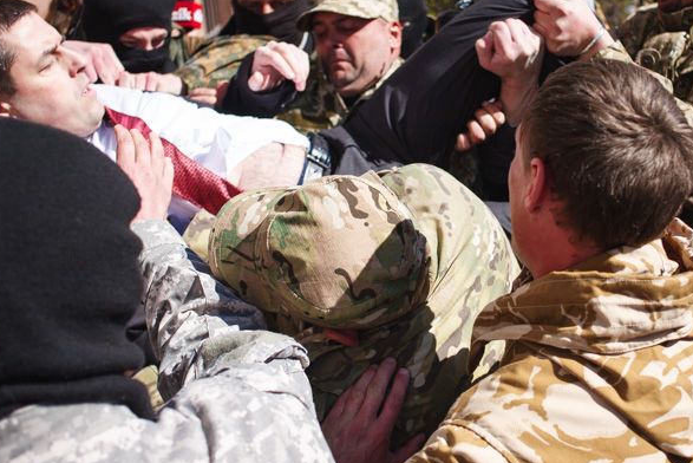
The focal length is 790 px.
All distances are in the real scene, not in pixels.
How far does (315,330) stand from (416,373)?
24 centimetres

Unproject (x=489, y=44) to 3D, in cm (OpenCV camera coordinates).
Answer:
(40, -53, 218)

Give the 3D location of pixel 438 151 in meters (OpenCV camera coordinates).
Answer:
(0.29, -0.25, 2.49)

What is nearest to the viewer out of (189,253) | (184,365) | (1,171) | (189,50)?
(1,171)

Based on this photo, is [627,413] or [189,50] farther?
[189,50]

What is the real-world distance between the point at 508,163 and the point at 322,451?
1490 mm

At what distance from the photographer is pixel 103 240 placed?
3.63ft

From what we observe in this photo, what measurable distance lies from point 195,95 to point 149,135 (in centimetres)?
121

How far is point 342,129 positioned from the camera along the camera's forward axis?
262 cm

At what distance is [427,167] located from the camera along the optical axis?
1.86 meters

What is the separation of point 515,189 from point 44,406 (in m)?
0.90

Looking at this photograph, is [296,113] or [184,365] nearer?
[184,365]

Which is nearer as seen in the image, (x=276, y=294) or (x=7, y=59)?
(x=276, y=294)

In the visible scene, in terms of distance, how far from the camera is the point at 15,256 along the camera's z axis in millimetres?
1037

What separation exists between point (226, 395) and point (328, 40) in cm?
210

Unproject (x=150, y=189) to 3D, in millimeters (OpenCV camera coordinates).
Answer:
(-504, -110, 2110)

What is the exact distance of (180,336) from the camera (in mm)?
1607

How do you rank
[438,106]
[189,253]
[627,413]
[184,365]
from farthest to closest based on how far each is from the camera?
[438,106]
[189,253]
[184,365]
[627,413]

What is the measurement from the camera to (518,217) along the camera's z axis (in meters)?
1.51

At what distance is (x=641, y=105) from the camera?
1.38m

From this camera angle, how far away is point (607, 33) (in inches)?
91.8

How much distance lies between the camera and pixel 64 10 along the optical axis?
4777 millimetres

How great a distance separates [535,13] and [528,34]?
0.50 ft
